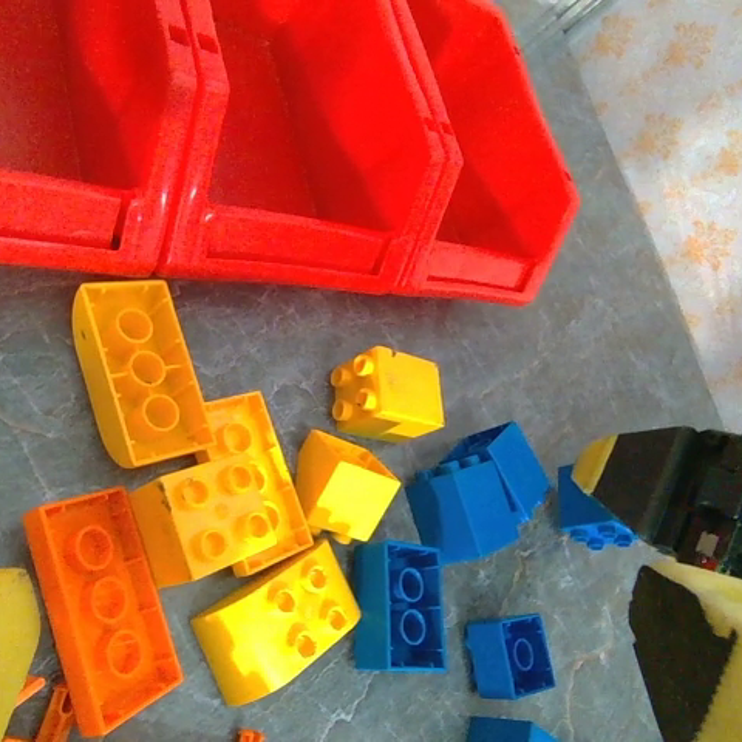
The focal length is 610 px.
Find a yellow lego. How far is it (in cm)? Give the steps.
Pixel: (262, 634)
Endpoints: (211, 667), (348, 586)
Span in pixels = sqrt((348 - 211)^2 + (667 - 586)^2) = 159 px
Physical span ≈ 5.7 cm
Depth = focal length * physical span / span in pixels = 610 * 5.7 / 159 = 21.9 cm
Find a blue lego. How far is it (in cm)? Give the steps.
Pixel: (399, 637)
Endpoints: (360, 606), (441, 606)
Span in pixels = 441 - 360 = 81 px
Physical span ≈ 3.4 cm
Depth = focal length * physical span / span in pixels = 610 * 3.4 / 81 = 25.6 cm
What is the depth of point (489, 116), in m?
0.375
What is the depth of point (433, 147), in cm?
26.4
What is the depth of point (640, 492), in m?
0.292
